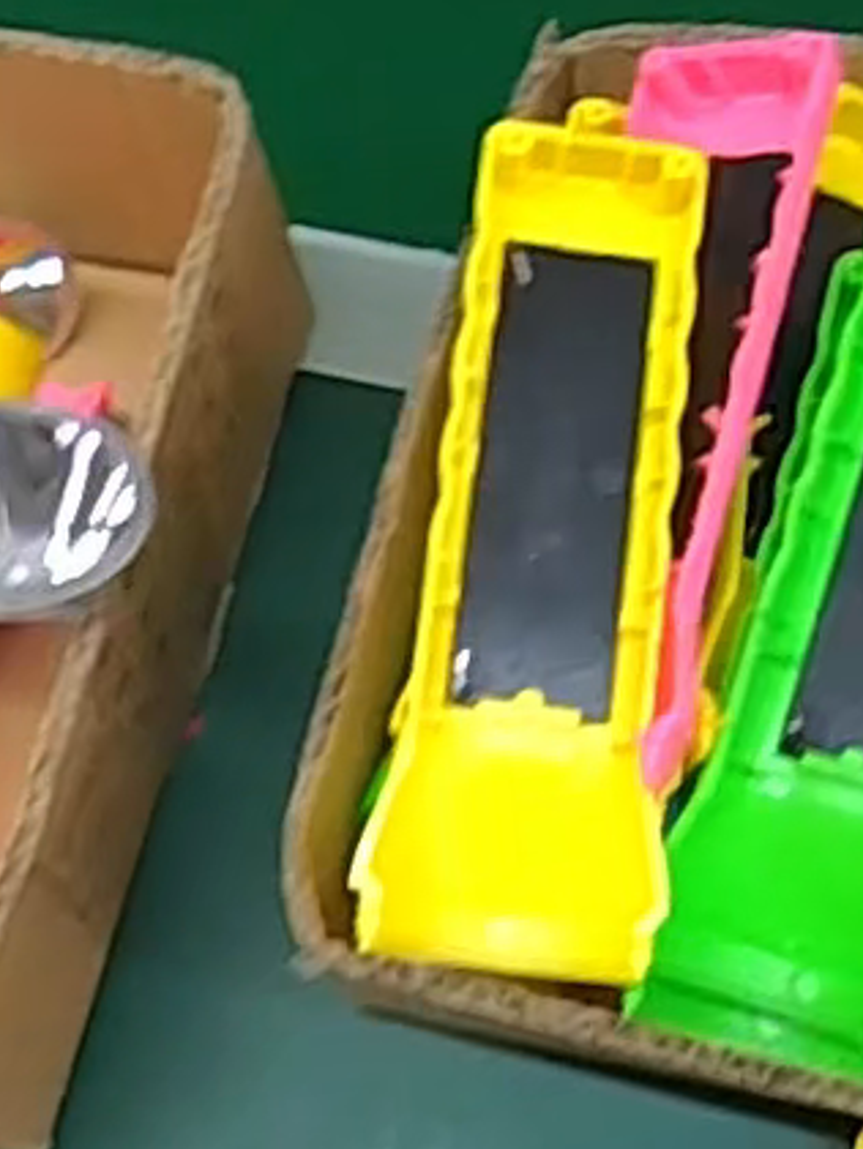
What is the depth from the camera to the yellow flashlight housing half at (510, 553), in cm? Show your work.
Edge pixels: (635, 137), (494, 974)
Real span parallel to the image plane ≈ 15.5 cm
Span in pixels = √((635 − 494)² + (974 − 137)²) = 849 px
Focal length ≈ 1720 px
Distance from the camera = focal length × real span / span in pixels = 1720 × 15.5 / 849 = 31.4 cm
